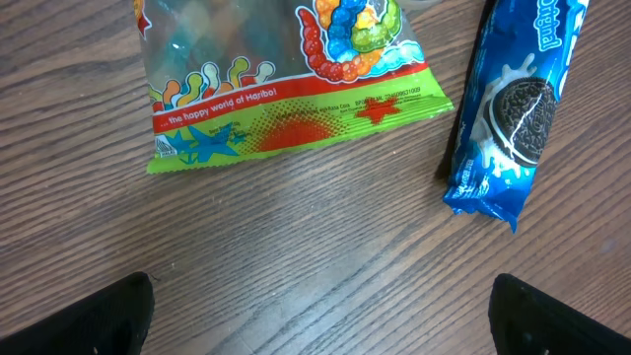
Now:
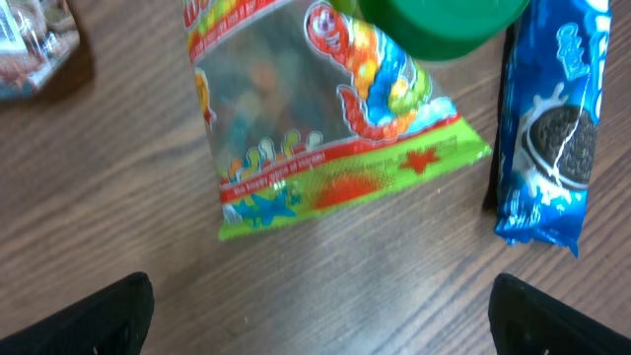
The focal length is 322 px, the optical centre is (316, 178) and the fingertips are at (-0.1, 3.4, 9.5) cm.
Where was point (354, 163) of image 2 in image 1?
[307, 104]
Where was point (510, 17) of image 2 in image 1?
out of view
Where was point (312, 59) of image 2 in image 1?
out of view
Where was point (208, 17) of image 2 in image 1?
out of view
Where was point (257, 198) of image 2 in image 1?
[196, 132]
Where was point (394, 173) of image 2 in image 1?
[349, 120]
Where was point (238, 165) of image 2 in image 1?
[175, 89]
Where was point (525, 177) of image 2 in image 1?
[481, 147]
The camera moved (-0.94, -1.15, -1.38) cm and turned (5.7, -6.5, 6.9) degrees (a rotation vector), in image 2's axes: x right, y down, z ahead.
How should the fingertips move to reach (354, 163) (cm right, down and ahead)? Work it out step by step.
In image 1: (307, 104)
Lens distortion: small
Corrected for the turn = (307, 104) rotated by (-5.7, 6.5, -6.9) degrees = (337, 136)
Parallax in y = 136 - 163 = -27 px
Pixels from centre = 136 - 178 = -42 px
Depth = (focal length * move down - pixels from centre * move ahead) / parallax = (322 * (-1.15) - (-42) * (-1.38)) / (-27) = (-370.3 - 57.96) / (-27) = -428.26 / (-27) = 15.9 cm
Right of the camera = (x - centre x) * depth / focal length = (354 - 316) * 15.9 / 322 = 1.9 cm
Down from the camera = (y - centre y) * depth / focal length = (163 - 178) * 15.9 / 322 = -0.7 cm
Offset = (right, down, depth) - fingertips = (1.9, -0.7, 15.9) - (-0.1, 3.4, 9.5) = (2.0, -4.1, 6.4) cm
If I closed now, would that point be between the fingertips? no
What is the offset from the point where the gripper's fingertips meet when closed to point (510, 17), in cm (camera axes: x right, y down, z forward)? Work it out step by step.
In image 1: out of view, so can't triangulate
Estimated depth: about 11.9 cm
Right of the camera = (x - centre x) * depth / focal length = (510 - 316) * 11.9 / 322 = 7.2 cm
Down from the camera = (y - centre y) * depth / focal length = (17 - 178) * 11.9 / 322 = -6.0 cm
Offset = (right, down, depth) - fingertips = (7.2, -6.0, 11.9) - (-0.1, 3.4, 9.5) = (7.3, -9.4, 2.4) cm
If I closed now, would that point be between the fingertips? no
